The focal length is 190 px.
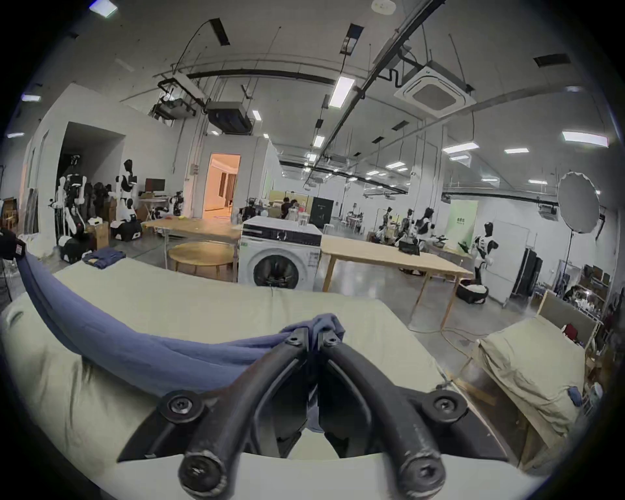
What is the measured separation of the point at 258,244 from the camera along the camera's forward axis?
1.28 m

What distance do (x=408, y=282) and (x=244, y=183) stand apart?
5.55 metres

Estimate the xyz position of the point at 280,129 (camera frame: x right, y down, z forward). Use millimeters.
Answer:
(-1523, -5798, 7634)

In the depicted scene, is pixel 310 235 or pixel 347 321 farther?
pixel 310 235

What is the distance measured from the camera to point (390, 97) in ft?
14.05

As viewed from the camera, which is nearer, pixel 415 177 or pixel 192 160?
pixel 192 160

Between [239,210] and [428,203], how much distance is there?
6031mm

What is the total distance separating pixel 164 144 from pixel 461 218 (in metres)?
8.69

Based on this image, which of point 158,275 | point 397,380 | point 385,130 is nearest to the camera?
point 397,380

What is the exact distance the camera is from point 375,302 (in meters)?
1.01

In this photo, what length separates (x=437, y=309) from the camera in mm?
2276

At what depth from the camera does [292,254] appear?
132.6 centimetres

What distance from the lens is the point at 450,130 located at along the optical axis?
473.4cm

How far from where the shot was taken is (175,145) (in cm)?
421.6

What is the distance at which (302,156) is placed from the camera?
26.970ft

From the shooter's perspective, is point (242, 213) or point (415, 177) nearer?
point (242, 213)

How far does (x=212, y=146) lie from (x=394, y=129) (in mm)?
7414

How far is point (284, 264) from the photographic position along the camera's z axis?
4.520 feet

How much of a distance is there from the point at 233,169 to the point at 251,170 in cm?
118.6

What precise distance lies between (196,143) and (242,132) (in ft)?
5.14

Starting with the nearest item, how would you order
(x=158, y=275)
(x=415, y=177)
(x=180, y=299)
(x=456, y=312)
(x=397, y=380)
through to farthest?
(x=397, y=380) → (x=180, y=299) → (x=158, y=275) → (x=456, y=312) → (x=415, y=177)

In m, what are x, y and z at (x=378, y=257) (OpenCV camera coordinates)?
(0.524, 0.063, 1.416)

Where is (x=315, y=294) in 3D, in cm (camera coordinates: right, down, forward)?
(1.8, 24.1, 99.5)
